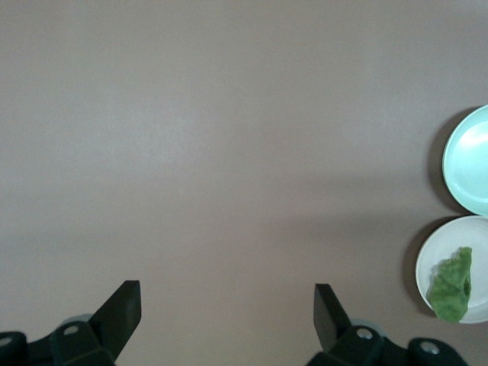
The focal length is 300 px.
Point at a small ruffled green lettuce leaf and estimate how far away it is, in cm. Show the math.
Pixel: (450, 293)
Opposite edges: (444, 319), (456, 253)
Apparent size = √((456 - 444)² + (319 - 253)²) = 67 px
Actual size ≈ 12.0 cm
Distance from the camera = focal length · actual size / apparent size = 300 · 12.0 / 67 = 53.7 cm
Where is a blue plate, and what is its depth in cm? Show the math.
Pixel: (465, 164)
Opposite edges: (465, 117), (465, 207)
Apparent size = 207 - 117 = 90 px
Actual size ≈ 15.4 cm
Distance from the camera = focal length · actual size / apparent size = 300 · 15.4 / 90 = 51.3 cm
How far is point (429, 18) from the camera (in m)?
0.50
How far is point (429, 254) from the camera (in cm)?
53.4
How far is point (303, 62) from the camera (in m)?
0.51
